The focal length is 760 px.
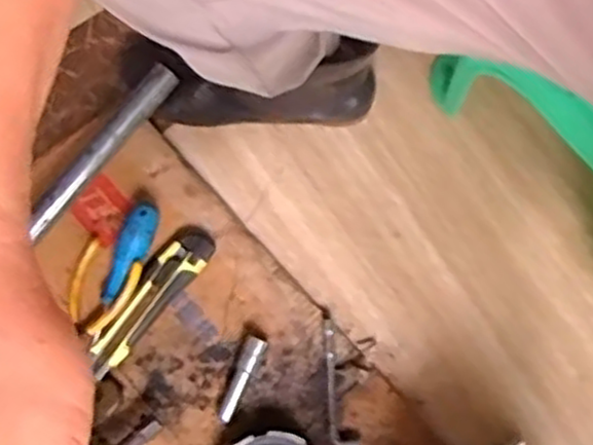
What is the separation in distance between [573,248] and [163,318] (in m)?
0.393

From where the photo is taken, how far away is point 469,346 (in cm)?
69.8

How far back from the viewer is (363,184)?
754mm

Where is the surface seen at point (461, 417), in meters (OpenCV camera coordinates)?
(0.150, 0.177, 0.681)

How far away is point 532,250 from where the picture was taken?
2.342ft

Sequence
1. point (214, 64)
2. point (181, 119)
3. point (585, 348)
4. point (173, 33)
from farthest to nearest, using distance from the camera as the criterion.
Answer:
point (181, 119), point (585, 348), point (214, 64), point (173, 33)

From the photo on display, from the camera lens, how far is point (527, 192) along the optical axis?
28.54 inches

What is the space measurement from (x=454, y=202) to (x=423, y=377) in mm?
170

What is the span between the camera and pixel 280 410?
70.0 cm

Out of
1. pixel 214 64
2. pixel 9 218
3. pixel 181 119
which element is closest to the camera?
pixel 9 218

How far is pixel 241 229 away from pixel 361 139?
5.91 inches

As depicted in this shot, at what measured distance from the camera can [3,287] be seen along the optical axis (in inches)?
7.85

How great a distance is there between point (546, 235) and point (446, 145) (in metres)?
0.131

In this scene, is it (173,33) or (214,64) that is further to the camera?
(214,64)

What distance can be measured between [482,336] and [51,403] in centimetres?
55.6

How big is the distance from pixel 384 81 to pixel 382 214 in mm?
136

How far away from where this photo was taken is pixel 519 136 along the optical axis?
2.411 ft

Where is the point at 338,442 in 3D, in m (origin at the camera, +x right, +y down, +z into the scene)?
(0.038, 0.197, 0.685)

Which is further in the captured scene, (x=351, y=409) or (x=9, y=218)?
(x=351, y=409)

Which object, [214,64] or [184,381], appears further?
[184,381]

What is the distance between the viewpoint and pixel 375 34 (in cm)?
43.2

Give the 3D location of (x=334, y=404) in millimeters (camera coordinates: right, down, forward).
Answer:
(35, 165, 693)

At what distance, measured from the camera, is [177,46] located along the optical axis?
0.517 m
